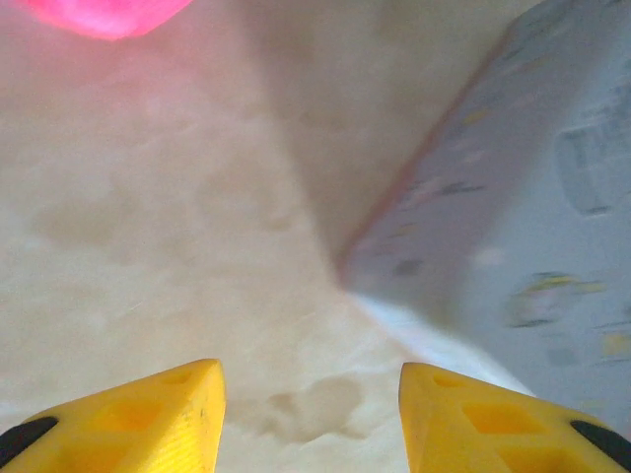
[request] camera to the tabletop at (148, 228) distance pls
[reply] 13.6cm.
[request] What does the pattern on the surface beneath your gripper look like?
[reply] It is beige with mottled, slightly darker tan blotches.
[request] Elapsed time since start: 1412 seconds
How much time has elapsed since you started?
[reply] 1412 seconds
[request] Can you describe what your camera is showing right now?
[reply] Two yellow gripper fingers point over a mottled beige surface, with a blurry pale box-like object printed with small pictures on the right and part of a bright pink object at the top left.
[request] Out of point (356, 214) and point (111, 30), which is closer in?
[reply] Point (111, 30).
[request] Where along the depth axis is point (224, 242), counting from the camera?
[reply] 14.5cm.
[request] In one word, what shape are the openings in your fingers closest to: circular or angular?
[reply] Angular
